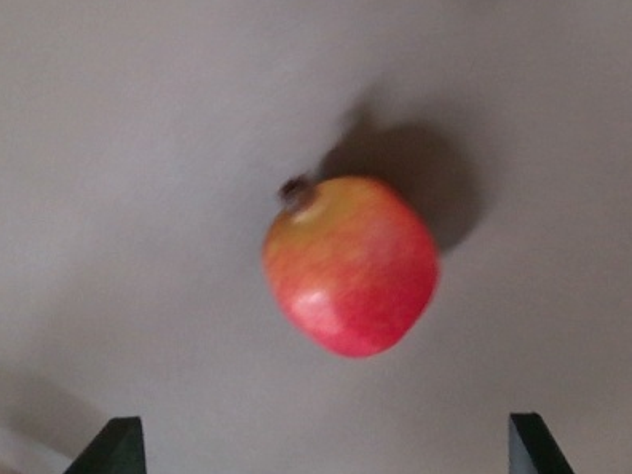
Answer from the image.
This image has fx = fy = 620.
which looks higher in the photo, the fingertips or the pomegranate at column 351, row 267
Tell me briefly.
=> The pomegranate at column 351, row 267 is higher in the photo.
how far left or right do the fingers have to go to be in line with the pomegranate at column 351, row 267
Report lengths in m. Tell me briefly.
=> Around 0.005 m right.
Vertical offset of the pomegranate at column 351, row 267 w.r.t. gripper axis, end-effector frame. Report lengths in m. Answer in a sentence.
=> That's 0.026 m up, gripper frame.
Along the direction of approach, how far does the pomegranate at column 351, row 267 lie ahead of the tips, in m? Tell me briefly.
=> Estimated 0.076 m.
